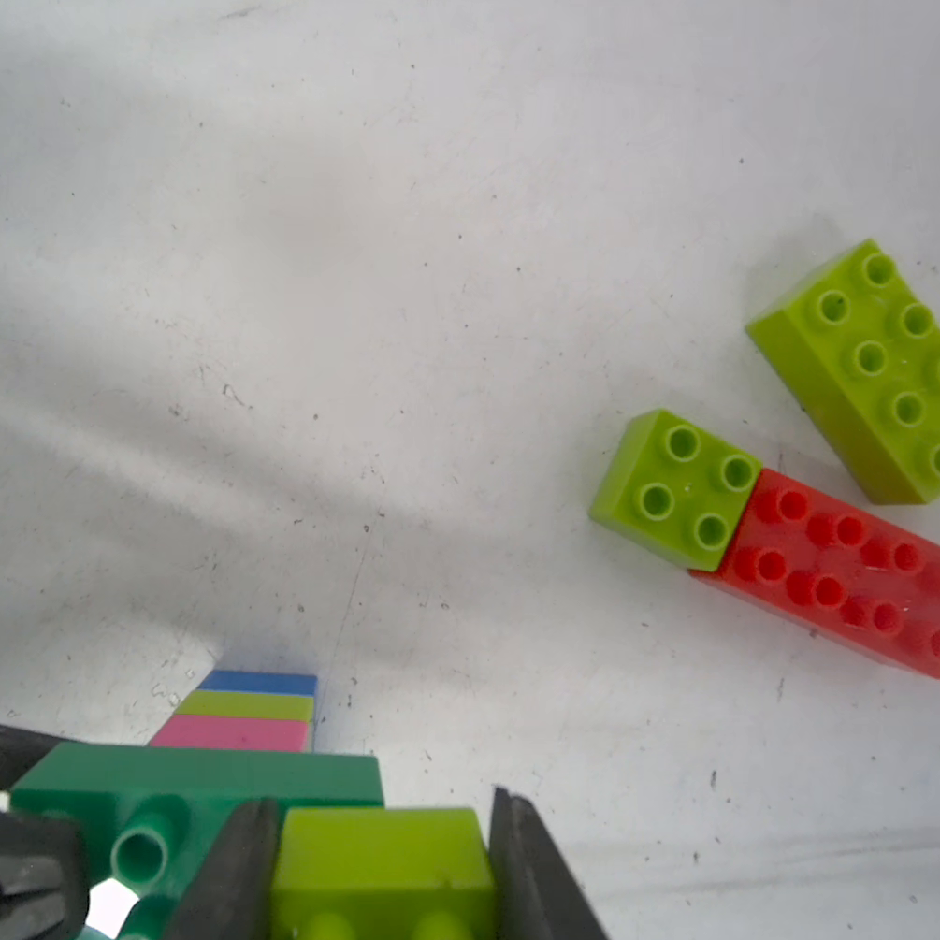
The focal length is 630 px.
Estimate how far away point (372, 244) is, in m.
0.194
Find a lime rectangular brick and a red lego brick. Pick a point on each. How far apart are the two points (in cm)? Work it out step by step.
Lime rectangular brick: at (887, 387), depth ≈ 17.4 cm
Red lego brick: at (818, 562), depth ≈ 16.9 cm
Gap in the image plane ≈ 5.0 cm
Depth gap = 17.4 - 16.9 = 0.5 cm
Total distance = sqrt(gap in the image plane^2 + depth gap^2) = sqrt(5.0^2 + 0.5^2) = 5.0 cm
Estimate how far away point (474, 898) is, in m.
0.079
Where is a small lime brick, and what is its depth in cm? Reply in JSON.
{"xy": [382, 878], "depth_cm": 8.0}
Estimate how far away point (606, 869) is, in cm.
18.3
